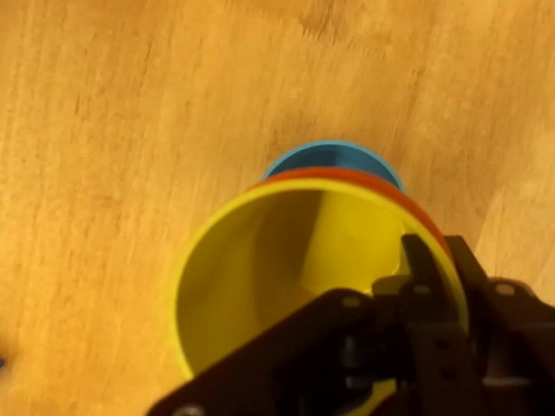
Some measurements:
How far is the point at (327, 18) beyond the yellow cup located at (284, 270) as seen from the camera? The difference in camera distance, the point at (327, 18) minus the yellow cup located at (284, 270), is 3.4 inches.
the camera and the point at (258, 363) less than 5.2 inches apart? yes
Can you measure the point at (327, 18) to the yellow cup located at (284, 270)? The direct distance between the point at (327, 18) and the yellow cup located at (284, 270) works out to 6.7 inches.
